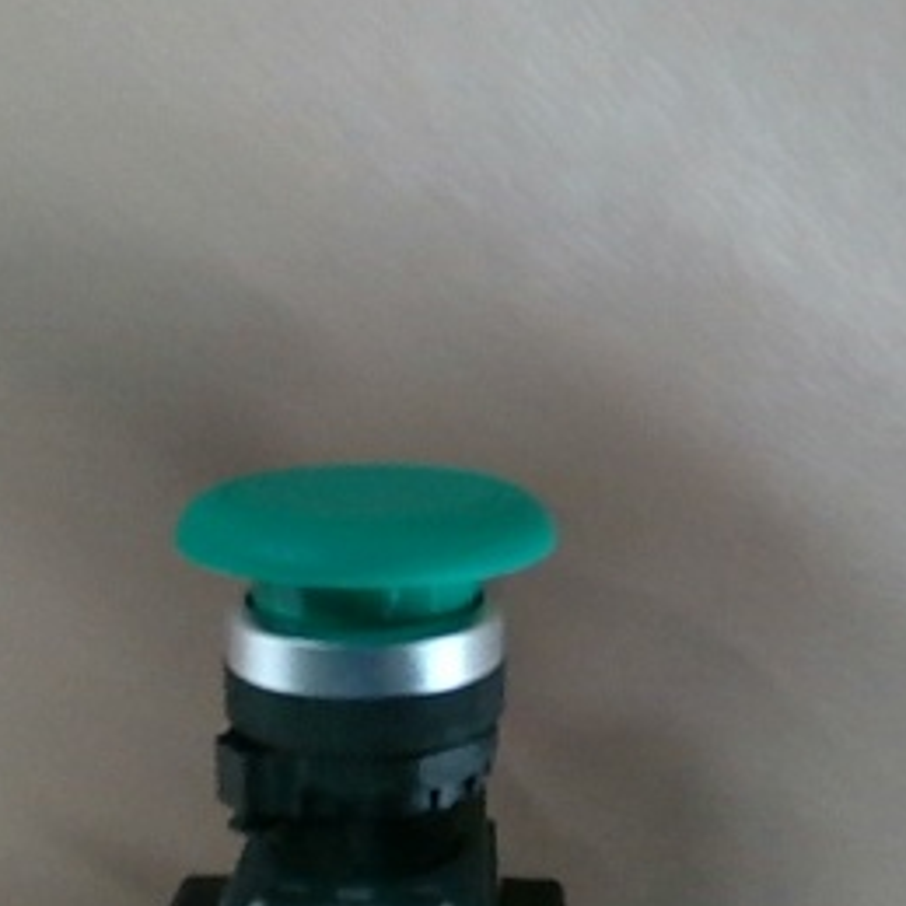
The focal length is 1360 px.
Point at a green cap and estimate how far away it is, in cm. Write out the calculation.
Position in the image: (365, 522)
Endpoints: (183, 552), (543, 552)
Apparent span = 543 - 183 = 360 px
True span ~ 3.6 cm
Distance from the camera = focal length * true span / apparent span = 1360 * 3.6 / 360 = 13.6 cm
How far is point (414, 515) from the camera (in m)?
0.135
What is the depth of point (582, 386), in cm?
17.4
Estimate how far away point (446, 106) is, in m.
0.171
